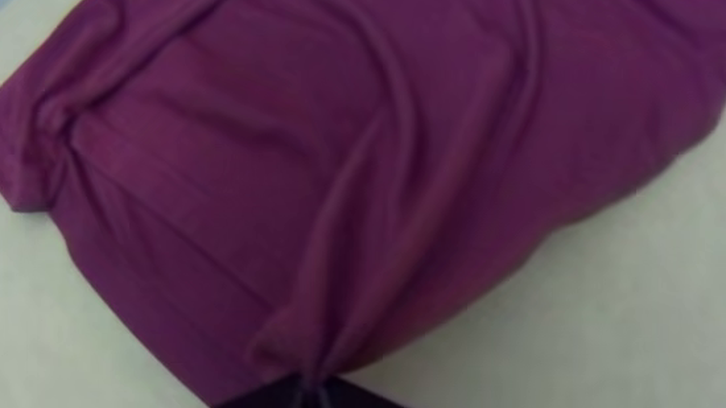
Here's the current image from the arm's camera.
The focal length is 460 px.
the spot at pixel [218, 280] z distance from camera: 187 mm
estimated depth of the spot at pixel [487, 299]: 186 mm
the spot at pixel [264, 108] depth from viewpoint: 210 mm
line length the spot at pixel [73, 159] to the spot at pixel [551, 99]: 249 mm
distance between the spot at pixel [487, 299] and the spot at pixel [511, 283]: 13 mm
